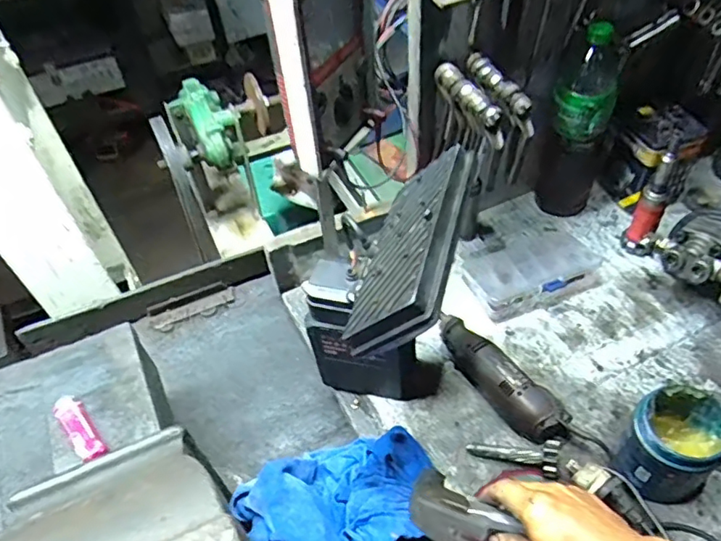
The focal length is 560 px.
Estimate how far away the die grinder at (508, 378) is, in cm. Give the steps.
Edges: (439, 323), (568, 437)
Actual size ≈ 21.0 cm
Apparent size = √((568 − 439)² + (437 − 323)²) = 172 px
Distance = focal length × actual size ÷ apparent size = 560 × 21.0 ÷ 172 = 68.4 cm
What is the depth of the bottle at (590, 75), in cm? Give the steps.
Edges: (612, 23), (568, 143)
Actual size ≈ 16.7 cm
Apparent size = √((612 − 568)² + (143 − 23)²) = 128 px
Distance = focal length × actual size ÷ apparent size = 560 × 16.7 ÷ 128 = 73.1 cm
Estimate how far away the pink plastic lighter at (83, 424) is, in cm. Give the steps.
Edges: (60, 397), (95, 458)
Actual size ≈ 6.8 cm
Apparent size = √((95 − 60)² + (458 − 397)²) = 70 px
Distance = focal length × actual size ÷ apparent size = 560 × 6.8 ÷ 70 = 54.4 cm
